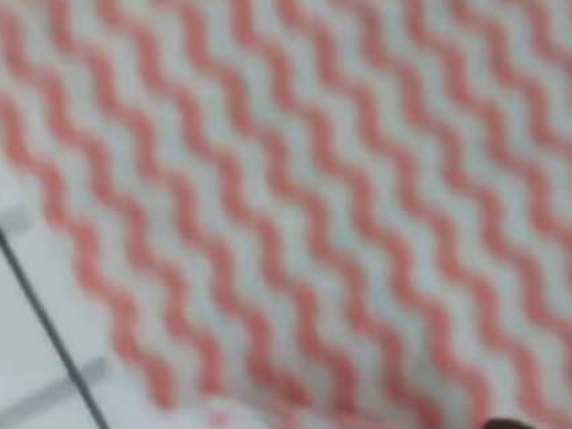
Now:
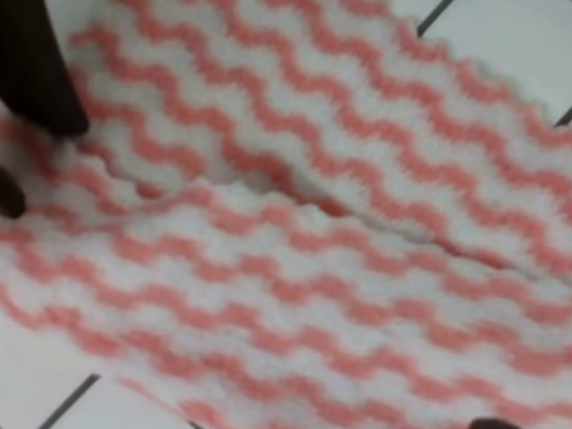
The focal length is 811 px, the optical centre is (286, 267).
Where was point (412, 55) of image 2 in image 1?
out of view
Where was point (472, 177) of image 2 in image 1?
out of view
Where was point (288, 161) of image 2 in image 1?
out of view
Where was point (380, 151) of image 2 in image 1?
out of view
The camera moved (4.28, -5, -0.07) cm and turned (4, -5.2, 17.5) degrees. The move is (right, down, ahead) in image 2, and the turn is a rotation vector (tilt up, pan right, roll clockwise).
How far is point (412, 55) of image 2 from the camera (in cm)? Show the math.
In image 1: out of view, so can't triangulate
Estimated depth ≈ 22.6 cm
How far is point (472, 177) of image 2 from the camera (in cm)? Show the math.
In image 1: out of view, so can't triangulate
Estimated depth ≈ 21.9 cm
